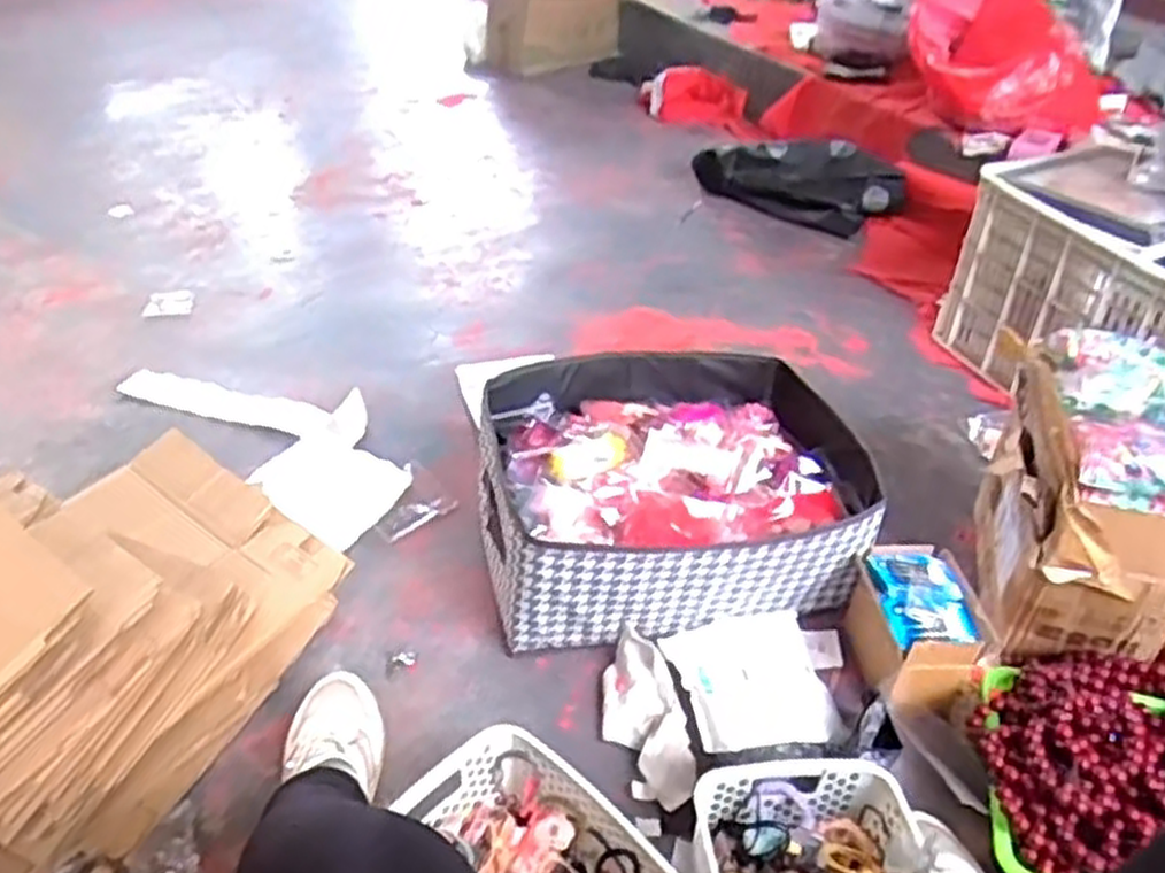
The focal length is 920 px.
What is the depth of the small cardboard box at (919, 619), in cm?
98.0
